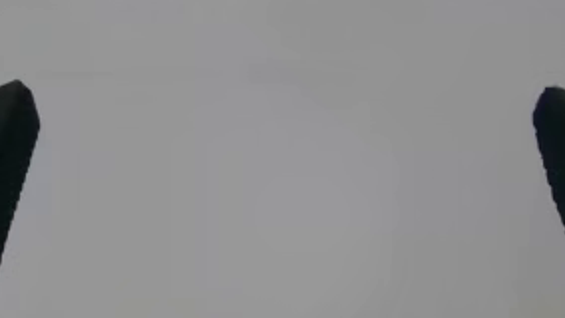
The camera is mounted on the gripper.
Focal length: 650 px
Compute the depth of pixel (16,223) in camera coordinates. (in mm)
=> Approximately 261mm.
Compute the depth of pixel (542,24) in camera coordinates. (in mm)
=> Approximately 414mm.
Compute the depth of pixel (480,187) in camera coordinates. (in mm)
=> Approximately 309mm.
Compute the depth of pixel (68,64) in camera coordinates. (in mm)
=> Approximately 334mm.
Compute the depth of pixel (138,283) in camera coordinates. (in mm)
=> Approximately 250mm.
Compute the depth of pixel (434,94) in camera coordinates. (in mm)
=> Approximately 354mm.
